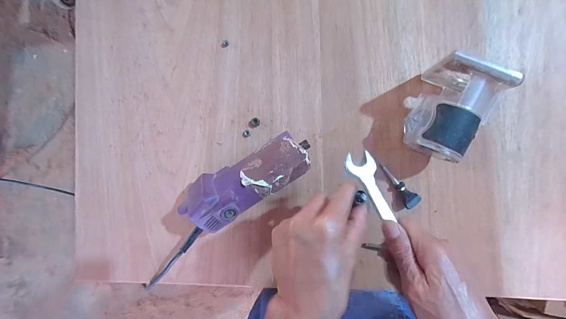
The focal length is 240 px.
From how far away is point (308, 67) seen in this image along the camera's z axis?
374 mm

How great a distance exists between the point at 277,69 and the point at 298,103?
64 millimetres

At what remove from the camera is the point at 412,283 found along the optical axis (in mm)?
211

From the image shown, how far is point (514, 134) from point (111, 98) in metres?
0.623

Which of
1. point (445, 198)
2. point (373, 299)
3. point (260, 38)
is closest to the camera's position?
point (373, 299)

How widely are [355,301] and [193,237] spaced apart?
240 mm

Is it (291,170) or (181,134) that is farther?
(181,134)

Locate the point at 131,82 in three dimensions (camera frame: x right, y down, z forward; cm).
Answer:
(-25.2, -12.8, 40.7)

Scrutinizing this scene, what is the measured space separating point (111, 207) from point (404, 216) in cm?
46.6

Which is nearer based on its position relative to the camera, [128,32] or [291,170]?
[291,170]

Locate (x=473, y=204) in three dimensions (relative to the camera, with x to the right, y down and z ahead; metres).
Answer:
(0.270, 0.064, 0.346)

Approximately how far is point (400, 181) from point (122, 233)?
1.473 ft

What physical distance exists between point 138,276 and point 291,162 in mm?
321

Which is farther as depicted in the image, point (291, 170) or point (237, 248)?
point (237, 248)

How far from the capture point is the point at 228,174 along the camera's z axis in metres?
0.338

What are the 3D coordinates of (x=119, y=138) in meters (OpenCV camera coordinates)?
(-0.278, -0.035, 0.413)

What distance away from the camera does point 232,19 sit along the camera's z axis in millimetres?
390

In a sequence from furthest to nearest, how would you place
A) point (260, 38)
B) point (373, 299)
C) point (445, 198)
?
1. point (260, 38)
2. point (445, 198)
3. point (373, 299)

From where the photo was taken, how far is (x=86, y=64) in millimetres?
418

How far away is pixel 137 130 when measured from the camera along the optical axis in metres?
0.408

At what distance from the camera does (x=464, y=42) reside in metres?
0.346

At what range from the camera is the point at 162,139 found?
40.3 cm

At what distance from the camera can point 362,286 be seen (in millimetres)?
354
